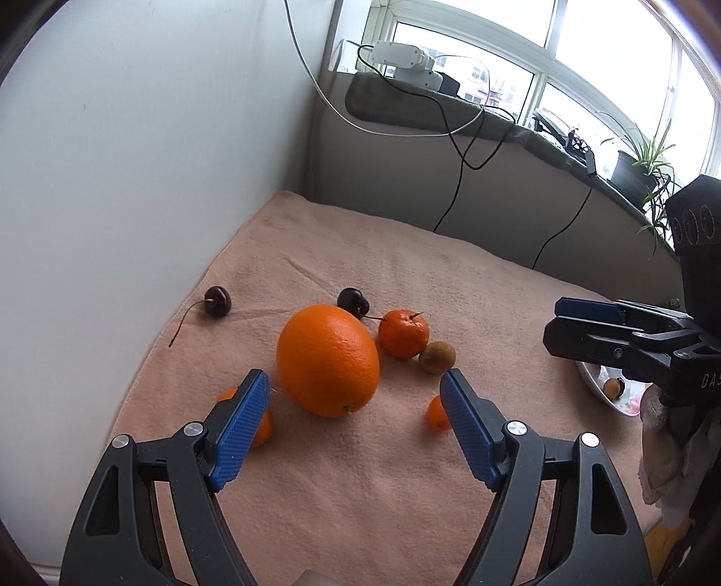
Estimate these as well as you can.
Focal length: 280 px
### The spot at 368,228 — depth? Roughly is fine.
roughly 34 centimetres

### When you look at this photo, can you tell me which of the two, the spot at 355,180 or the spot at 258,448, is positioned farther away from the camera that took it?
the spot at 355,180

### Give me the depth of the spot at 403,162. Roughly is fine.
roughly 43 centimetres

